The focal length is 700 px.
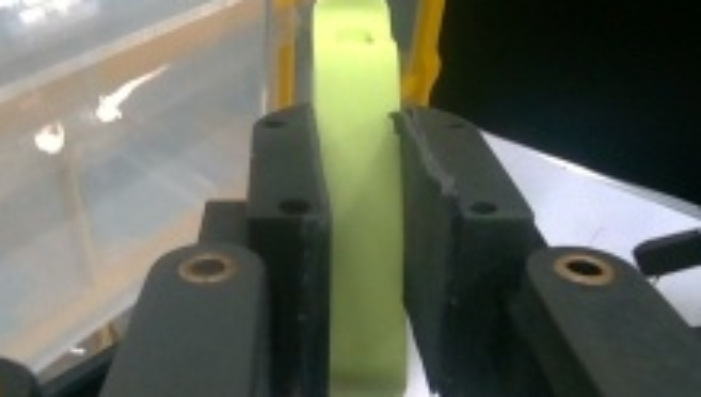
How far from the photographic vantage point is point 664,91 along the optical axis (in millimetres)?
597

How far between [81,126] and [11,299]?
0.222 feet

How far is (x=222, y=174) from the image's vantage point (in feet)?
1.045

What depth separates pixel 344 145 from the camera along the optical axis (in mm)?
114

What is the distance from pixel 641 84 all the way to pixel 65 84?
1.684 feet

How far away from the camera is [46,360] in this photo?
0.845 feet

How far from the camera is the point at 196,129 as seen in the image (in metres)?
0.287

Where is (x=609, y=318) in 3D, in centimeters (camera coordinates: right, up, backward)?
(2.6, -1.2, -7.2)

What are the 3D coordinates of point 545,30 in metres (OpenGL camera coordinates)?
(0.167, 0.145, -0.616)

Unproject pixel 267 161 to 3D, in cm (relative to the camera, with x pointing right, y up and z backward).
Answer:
(-1.2, 0.5, -10.0)

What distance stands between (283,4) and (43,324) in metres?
0.163

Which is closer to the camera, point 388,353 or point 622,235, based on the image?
point 388,353

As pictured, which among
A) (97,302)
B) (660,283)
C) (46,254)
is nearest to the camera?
(46,254)

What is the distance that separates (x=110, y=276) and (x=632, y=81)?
48.7cm

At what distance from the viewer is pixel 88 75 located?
22.5 centimetres

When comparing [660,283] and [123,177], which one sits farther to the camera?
[660,283]

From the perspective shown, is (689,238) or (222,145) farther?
(689,238)

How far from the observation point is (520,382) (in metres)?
0.083

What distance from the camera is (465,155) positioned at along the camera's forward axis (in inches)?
3.98

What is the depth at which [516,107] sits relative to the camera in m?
0.663

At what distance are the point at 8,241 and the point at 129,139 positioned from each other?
0.186ft

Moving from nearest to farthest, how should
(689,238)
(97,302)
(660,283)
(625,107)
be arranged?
(97,302) < (689,238) < (660,283) < (625,107)
